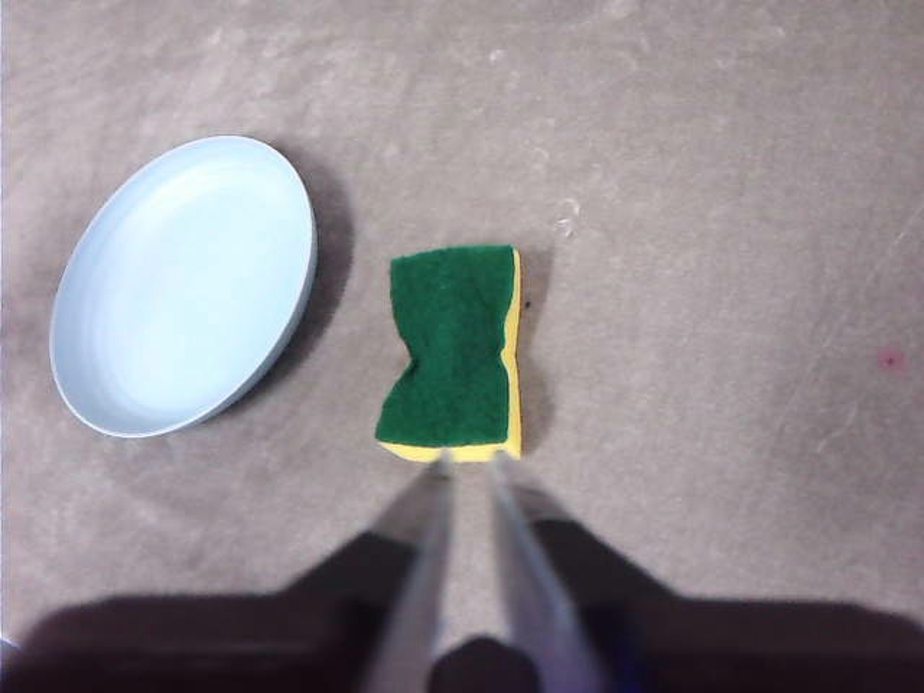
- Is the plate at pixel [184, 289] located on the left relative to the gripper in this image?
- Yes.
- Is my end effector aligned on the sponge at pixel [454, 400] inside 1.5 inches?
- No.
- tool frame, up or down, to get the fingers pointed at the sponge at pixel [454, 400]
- Down.
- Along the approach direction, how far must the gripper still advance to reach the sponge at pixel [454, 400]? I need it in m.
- 0.151 meters.
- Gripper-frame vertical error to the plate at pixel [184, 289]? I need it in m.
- 0.046 meters down.
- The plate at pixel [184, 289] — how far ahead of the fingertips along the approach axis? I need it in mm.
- 290 millimeters.
